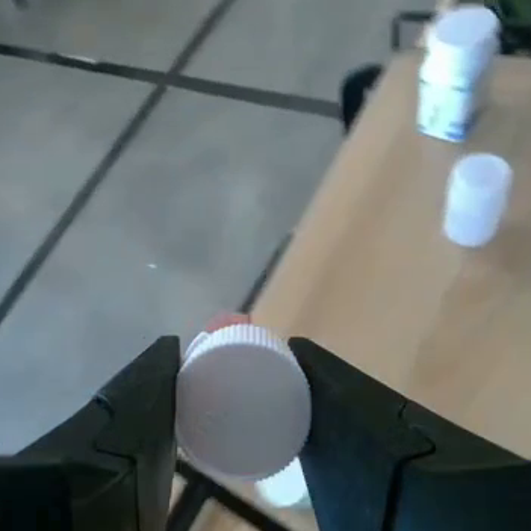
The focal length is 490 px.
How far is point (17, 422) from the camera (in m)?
1.580
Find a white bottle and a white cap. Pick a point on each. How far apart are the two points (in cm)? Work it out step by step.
White bottle: pixel (463, 43), depth: about 31.2 cm
White cap: pixel (242, 383), depth: about 8.7 cm
Gap across the image: about 23.6 cm
Depth gap = 31.2 - 8.7 = 22.5 cm
Straight-line distance = sqrt(gap across the image^2 + depth gap^2) = sqrt(23.6^2 + 22.5^2) = 32.6 cm
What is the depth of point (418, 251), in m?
0.344
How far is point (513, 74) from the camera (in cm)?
38.2
